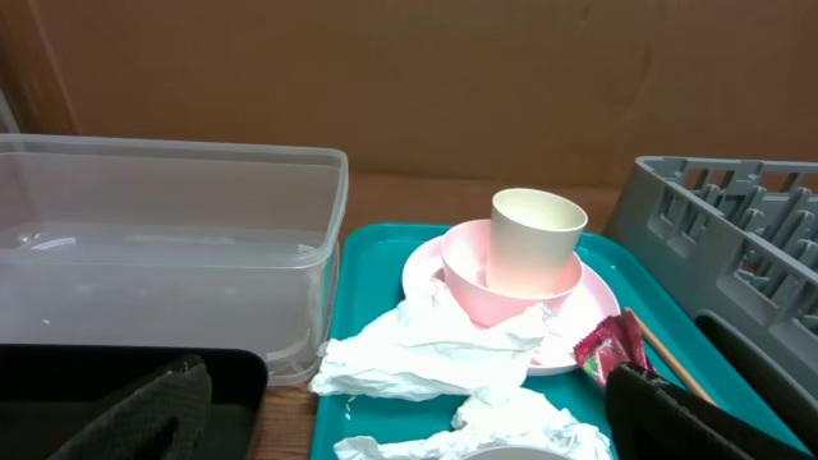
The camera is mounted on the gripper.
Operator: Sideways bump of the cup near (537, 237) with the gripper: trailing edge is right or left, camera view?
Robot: Left.
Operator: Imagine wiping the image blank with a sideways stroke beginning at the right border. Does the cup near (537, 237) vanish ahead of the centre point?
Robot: Yes.
